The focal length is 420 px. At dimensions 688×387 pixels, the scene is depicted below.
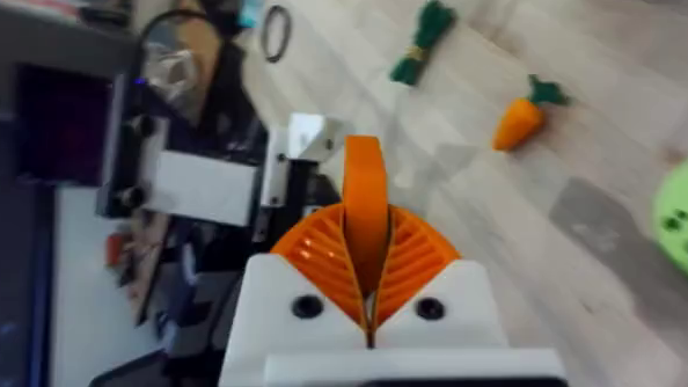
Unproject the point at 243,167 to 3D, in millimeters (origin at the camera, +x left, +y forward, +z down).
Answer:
(90, 385, -24)

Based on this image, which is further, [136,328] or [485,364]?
[136,328]

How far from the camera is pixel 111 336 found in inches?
83.95

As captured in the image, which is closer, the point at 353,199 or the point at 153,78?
the point at 353,199

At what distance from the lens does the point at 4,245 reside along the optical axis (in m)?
2.26

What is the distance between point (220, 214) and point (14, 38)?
3098 millimetres

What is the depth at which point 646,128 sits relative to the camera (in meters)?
0.30

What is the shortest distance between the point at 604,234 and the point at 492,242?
0.330 ft

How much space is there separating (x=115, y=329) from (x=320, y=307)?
7.891 feet

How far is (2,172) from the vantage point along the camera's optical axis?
256.9cm

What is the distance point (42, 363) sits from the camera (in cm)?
194.1

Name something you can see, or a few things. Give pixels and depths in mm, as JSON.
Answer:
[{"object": "wedge", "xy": [365, 205], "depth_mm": 184}]

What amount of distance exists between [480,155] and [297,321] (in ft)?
1.10

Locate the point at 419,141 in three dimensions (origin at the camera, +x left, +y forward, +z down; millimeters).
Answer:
(-89, 493, -60)

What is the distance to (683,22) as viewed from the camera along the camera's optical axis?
0.29 metres

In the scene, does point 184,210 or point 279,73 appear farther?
point 279,73

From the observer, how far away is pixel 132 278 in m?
2.22

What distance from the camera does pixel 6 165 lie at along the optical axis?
8.564 feet
